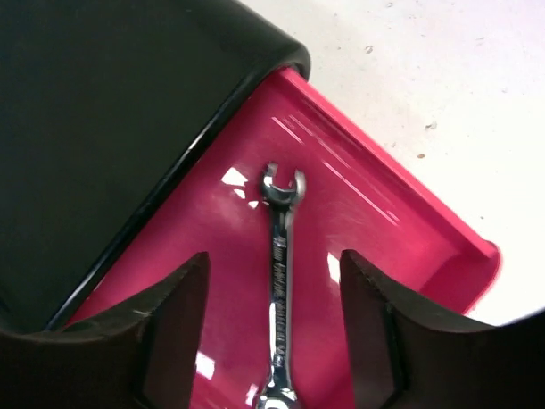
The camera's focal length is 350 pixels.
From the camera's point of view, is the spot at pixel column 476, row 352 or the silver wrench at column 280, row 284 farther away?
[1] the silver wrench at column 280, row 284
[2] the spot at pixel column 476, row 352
1
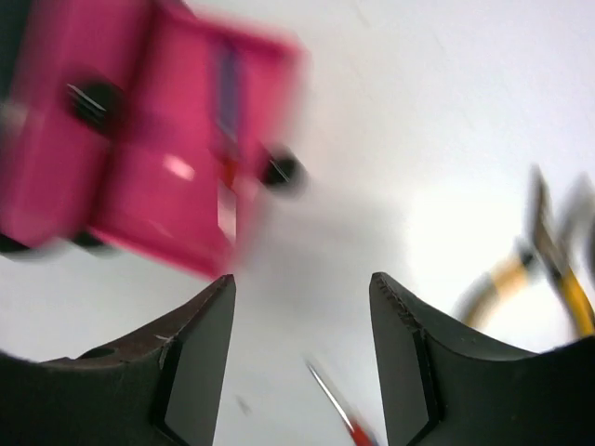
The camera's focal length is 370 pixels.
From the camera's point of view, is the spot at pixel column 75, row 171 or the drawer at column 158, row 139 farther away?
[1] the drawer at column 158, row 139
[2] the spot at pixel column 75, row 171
1
